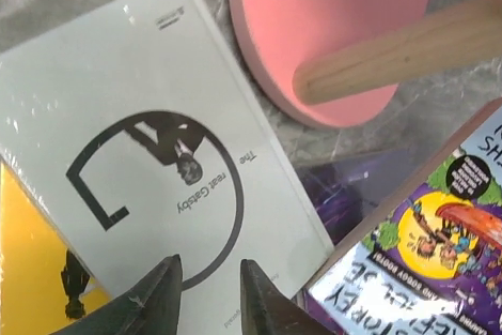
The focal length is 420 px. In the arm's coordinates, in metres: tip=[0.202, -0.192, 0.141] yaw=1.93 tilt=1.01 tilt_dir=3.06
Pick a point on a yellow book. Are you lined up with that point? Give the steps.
Yellow book: at (33, 301)
Going straight down, the gripper lands at: (116, 247)
Offset right in the picture ≈ -0.039 m
Offset up in the picture ≈ -0.029 m
Picture right, in the arm's axes = (cos(yaw), sin(yaw)) = (cos(1.93), sin(1.93)) = (-0.352, 0.936)
Picture up, in the arm's axes = (-sin(yaw), cos(yaw)) = (-0.936, -0.352)
Move = offset right × picture right + offset up × picture up = -0.039 × (-0.352, 0.936) + (-0.029) × (-0.936, -0.352) = (0.041, -0.026) m
New position = tip + move = (0.202, -0.192) + (0.041, -0.026) = (0.243, -0.218) m
Distance to move = √(0.041² + (-0.026)²) = 0.049 m
Lined up (within 0.02 m)? 0.049 ≥ 0.02, so no
